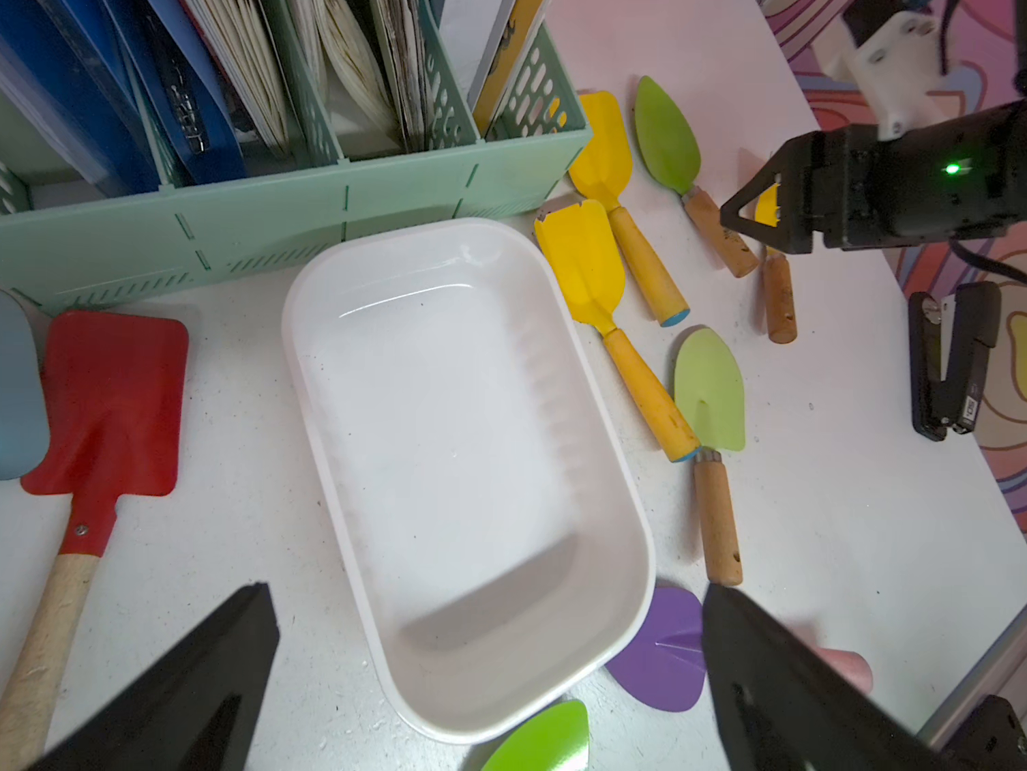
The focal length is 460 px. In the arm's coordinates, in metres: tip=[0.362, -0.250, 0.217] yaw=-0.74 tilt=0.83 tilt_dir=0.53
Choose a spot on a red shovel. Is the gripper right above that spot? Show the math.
Red shovel: at (116, 359)
Spot straight below the gripper: (379, 548)
Gap right in the image ~ -0.149 m
Gap up in the image ~ 0.094 m
Image right, in the arm's axes = (cos(yaw), sin(yaw)) = (cos(-0.74), sin(-0.74)) = (0.738, -0.674)
Image up, in the arm's axes = (-sin(yaw), cos(yaw)) = (0.674, 0.738)
Move = gap right * image right + gap up * image up = -0.149 * (0.738, -0.674) + 0.094 * (0.674, 0.738) = (-0.047, 0.170) m
Target = tip + move = (0.362, -0.250) + (-0.047, 0.170) = (0.315, -0.080) m
Distance to move = sqrt((-0.047)**2 + 0.170**2) = 0.176 m
Lined up (within 0.02 m)? 0.176 >= 0.02, so no
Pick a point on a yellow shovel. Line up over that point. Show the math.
Yellow shovel: at (575, 237)
Spot straight below the gripper: (379, 548)
Gap right in the image ~ 0.139 m
Gap up in the image ~ 0.218 m
Image right, in the arm's axes = (cos(yaw), sin(yaw)) = (cos(-0.74), sin(-0.74)) = (0.738, -0.674)
Image up, in the arm's axes = (-sin(yaw), cos(yaw)) = (0.674, 0.738)
Move = gap right * image right + gap up * image up = 0.139 * (0.738, -0.674) + 0.218 * (0.674, 0.738) = (0.250, 0.067) m
Target = tip + move = (0.362, -0.250) + (0.250, 0.067) = (0.612, -0.183) m
Distance to move = sqrt(0.250**2 + 0.067**2) = 0.259 m
Lined up already (within 0.02 m)? 0.259 >= 0.02, so no
